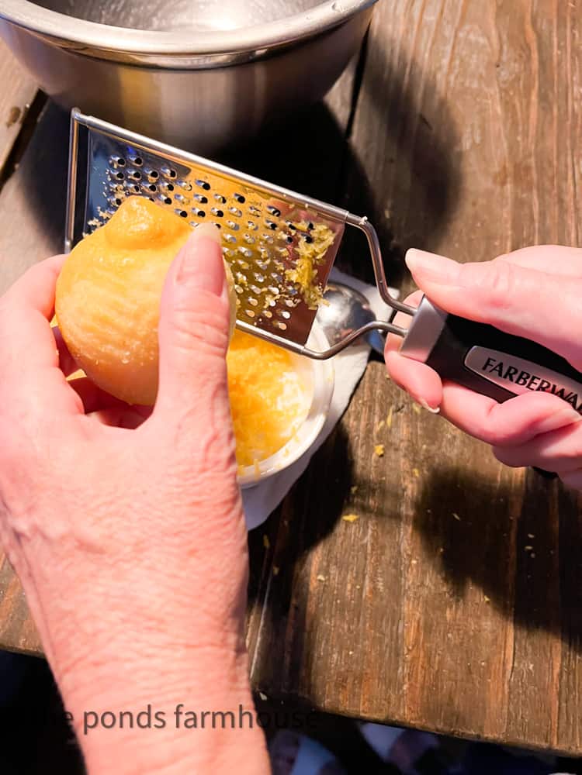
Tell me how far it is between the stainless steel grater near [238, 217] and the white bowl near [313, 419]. Approximately 0.093 m.
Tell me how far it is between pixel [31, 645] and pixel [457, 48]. Approximately 0.423 m.
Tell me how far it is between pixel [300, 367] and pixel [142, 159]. Approximately 0.117 m.
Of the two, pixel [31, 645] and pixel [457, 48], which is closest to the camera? Pixel [31, 645].
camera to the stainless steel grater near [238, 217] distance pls Approximately 0.358 m.
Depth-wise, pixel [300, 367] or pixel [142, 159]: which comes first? Pixel [142, 159].
